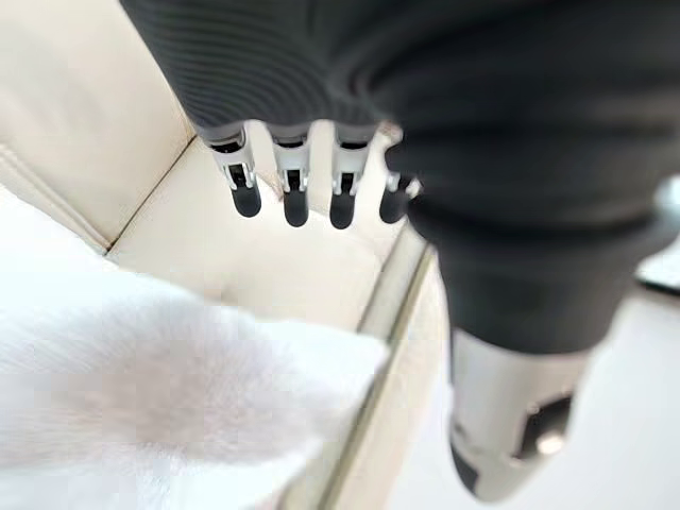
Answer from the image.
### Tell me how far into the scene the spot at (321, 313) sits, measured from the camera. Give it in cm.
It's 41.1 centimeters away.

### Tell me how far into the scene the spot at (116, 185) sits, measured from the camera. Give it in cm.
It's 38.4 centimeters away.

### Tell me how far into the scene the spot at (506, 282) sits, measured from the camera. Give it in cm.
It's 5.3 centimeters away.

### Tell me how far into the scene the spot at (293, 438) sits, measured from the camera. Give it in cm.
It's 14.7 centimeters away.

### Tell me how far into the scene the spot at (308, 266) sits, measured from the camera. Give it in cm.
It's 41.6 centimeters away.

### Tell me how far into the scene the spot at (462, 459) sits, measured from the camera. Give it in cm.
It's 8.8 centimeters away.

